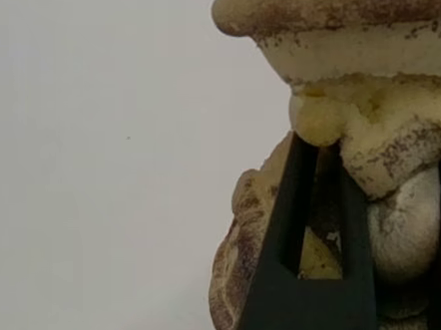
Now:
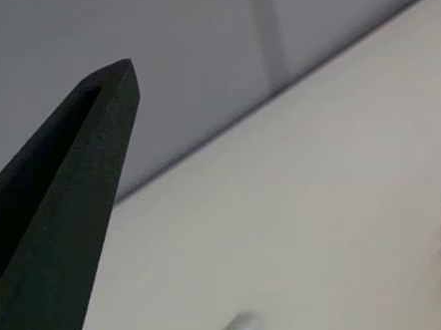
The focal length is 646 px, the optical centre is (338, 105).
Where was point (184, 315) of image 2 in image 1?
out of view
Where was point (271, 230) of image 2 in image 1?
out of view
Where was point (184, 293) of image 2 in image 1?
out of view
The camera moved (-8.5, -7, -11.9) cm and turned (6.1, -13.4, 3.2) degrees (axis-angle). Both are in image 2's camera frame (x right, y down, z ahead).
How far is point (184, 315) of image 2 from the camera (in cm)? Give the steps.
Same point in image 1: out of view, so can't triangulate
Depth by eye ≈ 36.5 cm
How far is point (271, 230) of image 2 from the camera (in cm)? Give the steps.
Same point in image 1: out of view, so can't triangulate
Depth by eye ≈ 39.8 cm
